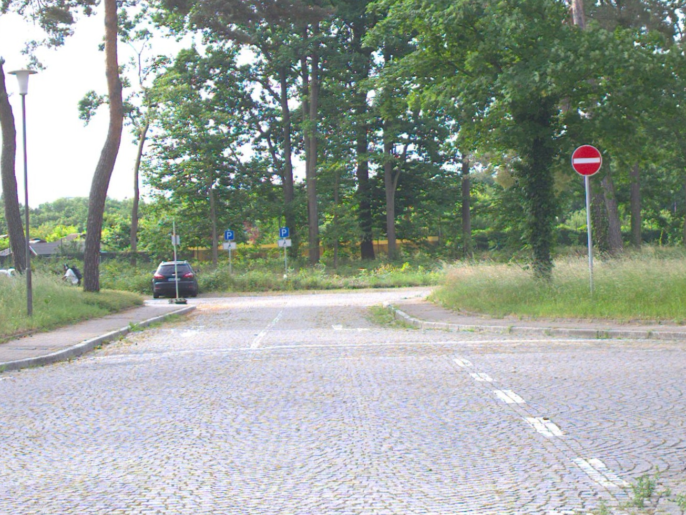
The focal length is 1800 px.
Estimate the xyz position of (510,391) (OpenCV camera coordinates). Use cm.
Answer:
(173, 137, 1861)

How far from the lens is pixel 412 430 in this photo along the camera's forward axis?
48.8ft

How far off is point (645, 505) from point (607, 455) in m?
2.42

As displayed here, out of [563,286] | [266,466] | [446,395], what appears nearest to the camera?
[266,466]

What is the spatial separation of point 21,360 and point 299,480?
1635 cm

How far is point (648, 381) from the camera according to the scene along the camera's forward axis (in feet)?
63.7

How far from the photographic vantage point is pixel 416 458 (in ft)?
42.5

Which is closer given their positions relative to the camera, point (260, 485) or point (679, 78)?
point (260, 485)

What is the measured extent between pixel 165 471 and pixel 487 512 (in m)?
3.02

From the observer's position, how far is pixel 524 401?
17.3 m

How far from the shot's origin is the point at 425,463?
1258 centimetres

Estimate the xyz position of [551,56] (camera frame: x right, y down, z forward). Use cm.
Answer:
(429, -411, 3707)

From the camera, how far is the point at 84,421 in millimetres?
16676

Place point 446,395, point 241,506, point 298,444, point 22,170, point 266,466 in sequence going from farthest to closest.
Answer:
point 22,170
point 446,395
point 298,444
point 266,466
point 241,506

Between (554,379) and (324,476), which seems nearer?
(324,476)

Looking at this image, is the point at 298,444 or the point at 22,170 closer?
the point at 298,444

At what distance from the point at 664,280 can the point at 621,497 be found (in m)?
22.8

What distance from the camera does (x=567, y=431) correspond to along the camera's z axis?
48.0ft

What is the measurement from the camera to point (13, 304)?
1442 inches

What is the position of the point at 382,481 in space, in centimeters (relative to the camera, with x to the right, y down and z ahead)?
(26, 145, 1178)

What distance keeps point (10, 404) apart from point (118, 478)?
6926 millimetres

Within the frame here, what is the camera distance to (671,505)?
10.5 meters

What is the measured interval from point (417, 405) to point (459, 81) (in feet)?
79.8
